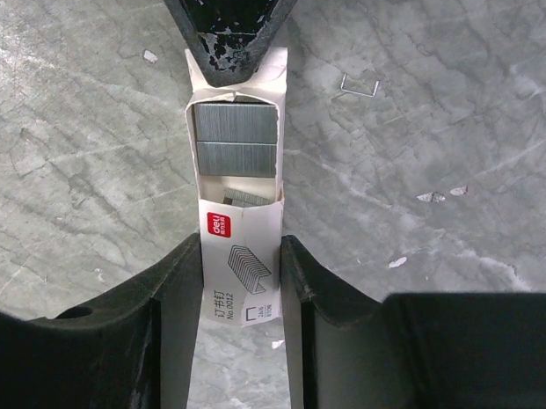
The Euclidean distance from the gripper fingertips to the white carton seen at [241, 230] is 0.023 metres.
